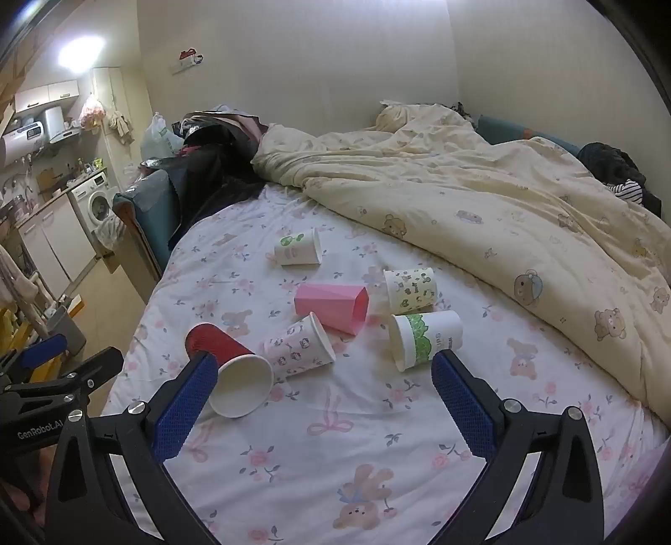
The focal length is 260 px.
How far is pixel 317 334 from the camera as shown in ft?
0.913

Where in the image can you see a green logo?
(287,241)

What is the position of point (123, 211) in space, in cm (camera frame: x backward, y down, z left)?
(-43.9, -15.3, 45.9)

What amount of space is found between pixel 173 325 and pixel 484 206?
63.3 cm

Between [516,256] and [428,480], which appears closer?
[428,480]

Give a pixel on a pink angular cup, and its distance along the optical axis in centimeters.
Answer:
(331, 306), 33.8 centimeters

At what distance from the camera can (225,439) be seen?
241 mm

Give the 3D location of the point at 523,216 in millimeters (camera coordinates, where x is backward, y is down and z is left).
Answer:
(-405, -127, -408)

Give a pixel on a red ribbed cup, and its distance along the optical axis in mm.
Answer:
[226,369], 249 mm

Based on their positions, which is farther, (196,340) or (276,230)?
(276,230)

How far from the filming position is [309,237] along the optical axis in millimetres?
458

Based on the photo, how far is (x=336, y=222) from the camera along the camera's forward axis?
60.6 cm

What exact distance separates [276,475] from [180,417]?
206 mm

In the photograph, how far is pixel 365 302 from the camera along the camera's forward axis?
1.178ft

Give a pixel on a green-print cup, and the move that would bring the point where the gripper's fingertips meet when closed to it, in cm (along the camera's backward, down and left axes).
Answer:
(411, 289), offset (-20.0, -2.2, -11.3)

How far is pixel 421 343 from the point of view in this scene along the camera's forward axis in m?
0.264

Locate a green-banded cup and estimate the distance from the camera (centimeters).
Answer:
[424,337], 26.5 centimeters

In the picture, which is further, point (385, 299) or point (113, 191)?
point (113, 191)

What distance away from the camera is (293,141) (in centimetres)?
102.6

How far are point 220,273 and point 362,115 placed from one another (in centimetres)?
134.9

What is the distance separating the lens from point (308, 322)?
29.3 centimetres

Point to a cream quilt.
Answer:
(503, 201)

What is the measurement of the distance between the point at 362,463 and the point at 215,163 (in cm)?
102.0
